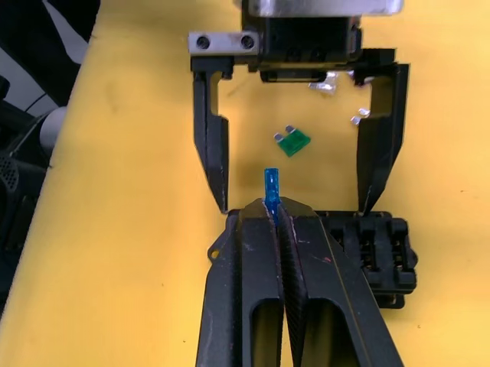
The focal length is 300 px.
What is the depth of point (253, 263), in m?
0.07
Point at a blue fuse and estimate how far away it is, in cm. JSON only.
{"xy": [270, 188], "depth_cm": 10.2}
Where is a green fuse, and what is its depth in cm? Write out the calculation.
Position in the image: (292, 143)
Endpoints: (280, 147), (302, 131)
Apparent size = sqrt((302 - 280)^2 + (147 - 131)^2) = 27 px
Physical size: about 1.8 cm
Depth = focal length * physical size / apparent size = 300 * 1.8 / 27 = 20.0 cm
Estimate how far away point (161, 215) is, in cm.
17.9
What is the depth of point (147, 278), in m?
0.17
